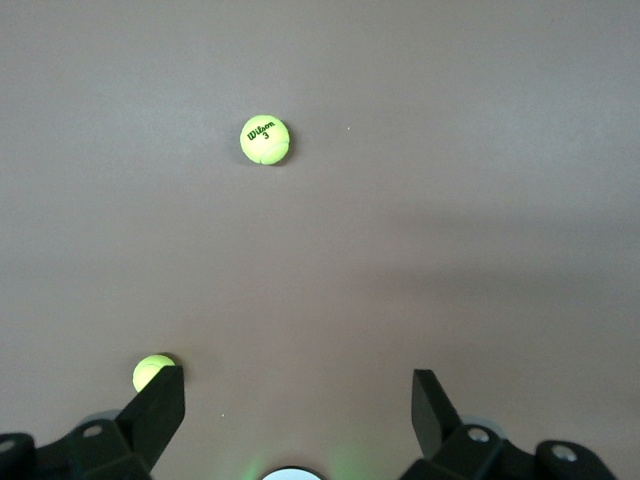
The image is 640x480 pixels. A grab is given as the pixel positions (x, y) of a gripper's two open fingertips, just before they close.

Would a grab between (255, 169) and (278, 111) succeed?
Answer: Yes

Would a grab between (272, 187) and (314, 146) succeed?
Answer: No

